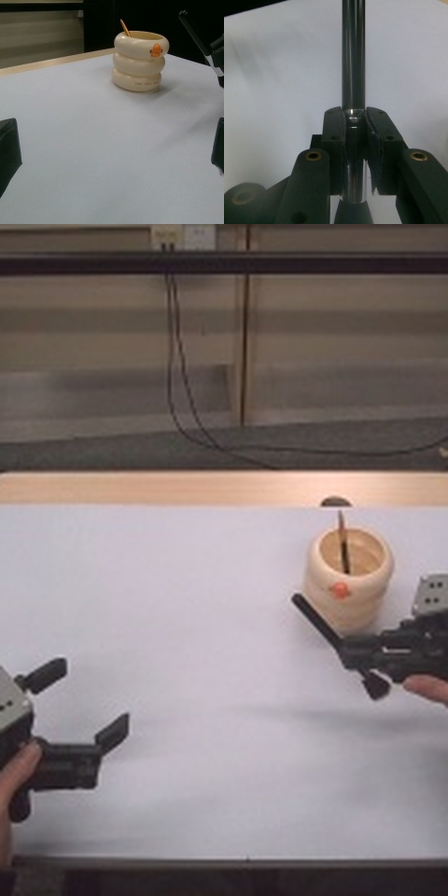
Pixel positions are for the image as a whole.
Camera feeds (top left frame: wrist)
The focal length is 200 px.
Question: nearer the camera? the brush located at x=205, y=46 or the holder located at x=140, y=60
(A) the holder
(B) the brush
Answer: (B)

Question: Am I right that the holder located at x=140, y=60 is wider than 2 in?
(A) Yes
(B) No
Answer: (A)

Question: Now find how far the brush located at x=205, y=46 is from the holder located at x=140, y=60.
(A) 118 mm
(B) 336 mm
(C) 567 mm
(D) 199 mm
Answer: (A)

